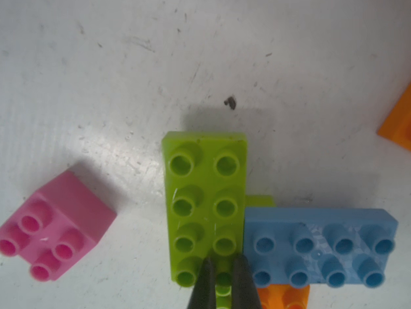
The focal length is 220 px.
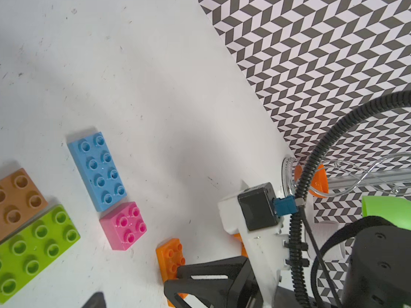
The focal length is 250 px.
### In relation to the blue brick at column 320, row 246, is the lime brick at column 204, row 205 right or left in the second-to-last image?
left

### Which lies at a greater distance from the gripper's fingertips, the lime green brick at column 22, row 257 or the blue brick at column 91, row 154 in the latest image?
blue brick

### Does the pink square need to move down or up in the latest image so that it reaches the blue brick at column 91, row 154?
up

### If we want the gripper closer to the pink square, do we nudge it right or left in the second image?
left

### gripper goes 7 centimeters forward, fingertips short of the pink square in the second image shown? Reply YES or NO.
YES

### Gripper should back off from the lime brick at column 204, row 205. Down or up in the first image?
down

